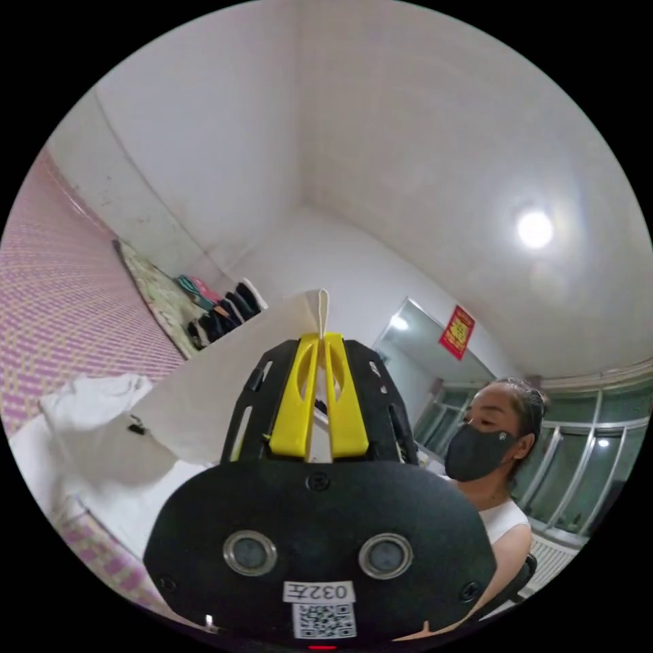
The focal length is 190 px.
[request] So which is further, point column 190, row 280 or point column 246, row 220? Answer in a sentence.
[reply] Measured from the camera, the farther of point column 190, row 280 and point column 246, row 220 is point column 246, row 220.
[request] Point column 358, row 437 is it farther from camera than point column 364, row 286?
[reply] nope
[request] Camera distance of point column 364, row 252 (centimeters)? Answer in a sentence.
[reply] The distance from the camera to point column 364, row 252 is 283 cm.
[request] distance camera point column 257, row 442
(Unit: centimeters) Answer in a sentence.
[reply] Along the camera's viewing axis, point column 257, row 442 is 6 cm out.
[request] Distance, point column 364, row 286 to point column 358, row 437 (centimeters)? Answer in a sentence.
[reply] The distance of point column 364, row 286 from point column 358, row 437 is about 284 cm.
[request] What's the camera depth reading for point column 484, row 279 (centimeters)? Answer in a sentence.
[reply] The image puts point column 484, row 279 at a depth of 203 cm.
